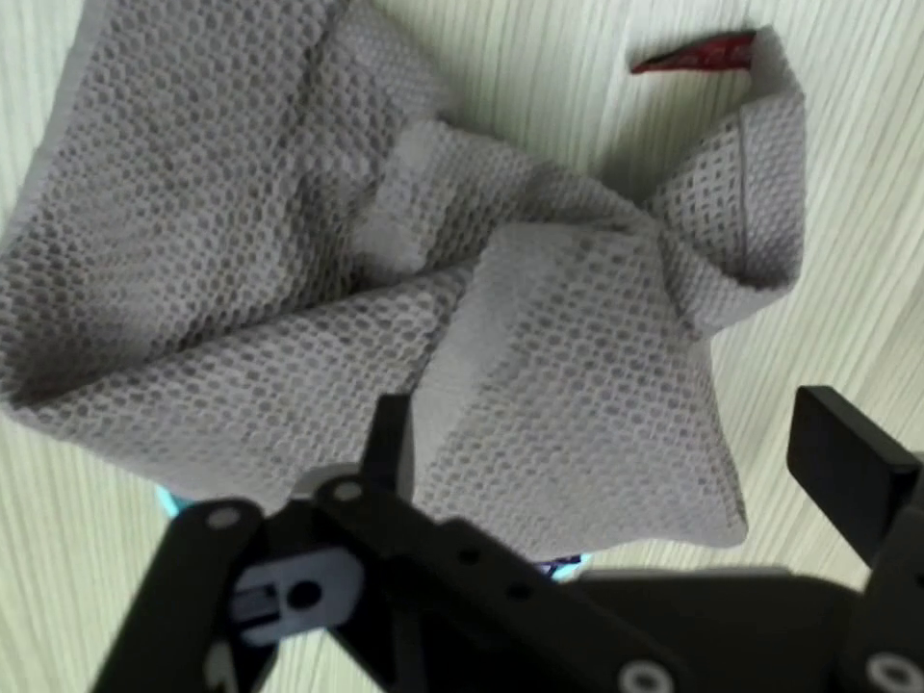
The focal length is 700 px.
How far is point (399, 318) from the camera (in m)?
0.21
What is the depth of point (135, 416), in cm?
21.7
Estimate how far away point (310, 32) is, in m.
0.22
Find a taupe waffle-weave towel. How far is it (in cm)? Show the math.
Position in the image: (286, 253)
Opposite edges: (1, 244), (767, 303)
Size in the image = √((767 - 1)² + (303 - 244)²) = 768 px
Real size ≈ 24.4 cm
Depth = focal length · real size / size in the image = 700 · 24.4 / 768 = 22.2 cm
